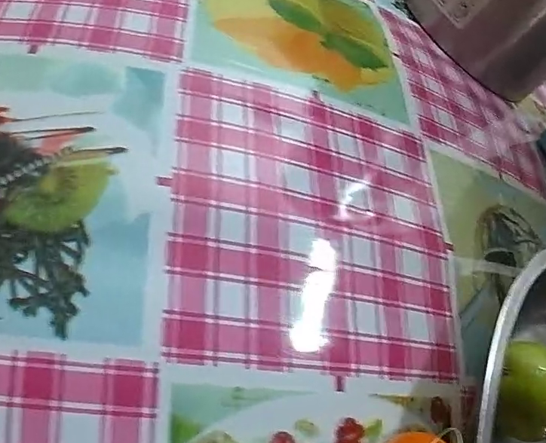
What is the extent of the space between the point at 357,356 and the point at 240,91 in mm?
117

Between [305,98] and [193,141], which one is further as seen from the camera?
[305,98]

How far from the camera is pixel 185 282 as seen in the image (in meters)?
0.145

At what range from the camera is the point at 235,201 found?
0.166 m

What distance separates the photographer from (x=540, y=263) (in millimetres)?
182

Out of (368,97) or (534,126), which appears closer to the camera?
(368,97)

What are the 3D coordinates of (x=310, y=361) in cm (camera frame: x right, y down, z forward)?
(1.3, 4.6, 15.0)

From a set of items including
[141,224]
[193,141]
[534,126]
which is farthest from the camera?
[534,126]

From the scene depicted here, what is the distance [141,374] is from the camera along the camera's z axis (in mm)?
125

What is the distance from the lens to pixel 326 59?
0.756ft

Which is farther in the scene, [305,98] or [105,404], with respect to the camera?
[305,98]

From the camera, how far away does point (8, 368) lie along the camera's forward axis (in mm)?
110

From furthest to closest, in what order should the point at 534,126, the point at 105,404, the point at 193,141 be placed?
1. the point at 534,126
2. the point at 193,141
3. the point at 105,404

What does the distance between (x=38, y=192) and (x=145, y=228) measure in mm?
38

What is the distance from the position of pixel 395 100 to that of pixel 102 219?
168 millimetres

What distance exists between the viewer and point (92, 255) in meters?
0.136

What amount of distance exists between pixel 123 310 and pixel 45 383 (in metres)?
0.032

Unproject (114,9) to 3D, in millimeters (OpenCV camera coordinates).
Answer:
(-67, -103, 191)

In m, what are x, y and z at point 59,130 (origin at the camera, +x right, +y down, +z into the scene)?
(-0.074, -0.036, 0.152)

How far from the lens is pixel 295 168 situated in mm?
185

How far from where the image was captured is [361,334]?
6.43 inches

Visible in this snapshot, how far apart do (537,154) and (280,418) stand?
278mm

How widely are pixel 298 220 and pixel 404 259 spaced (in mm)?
50
